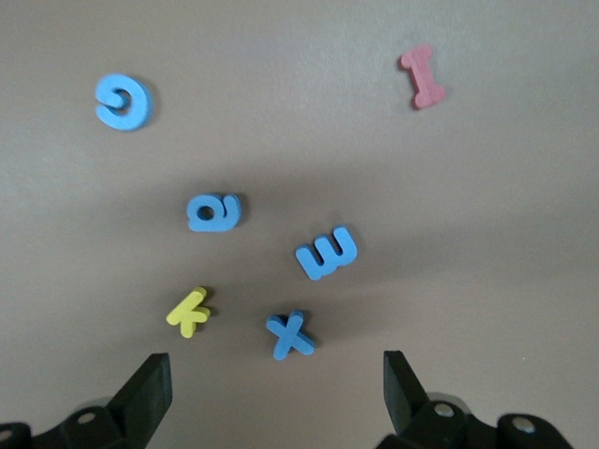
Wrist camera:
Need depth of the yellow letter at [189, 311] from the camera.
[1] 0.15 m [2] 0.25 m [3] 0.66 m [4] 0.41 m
[2] 0.25 m
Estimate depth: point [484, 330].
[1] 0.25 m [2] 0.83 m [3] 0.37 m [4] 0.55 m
[1] 0.25 m
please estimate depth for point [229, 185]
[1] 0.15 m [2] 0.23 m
[2] 0.23 m
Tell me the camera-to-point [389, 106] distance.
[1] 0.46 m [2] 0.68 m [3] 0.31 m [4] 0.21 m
[4] 0.21 m
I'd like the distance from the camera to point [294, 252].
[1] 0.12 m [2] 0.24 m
[2] 0.24 m
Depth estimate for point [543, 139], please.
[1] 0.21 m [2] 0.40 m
[1] 0.21 m
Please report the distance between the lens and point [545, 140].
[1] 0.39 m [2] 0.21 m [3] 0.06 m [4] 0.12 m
[2] 0.21 m
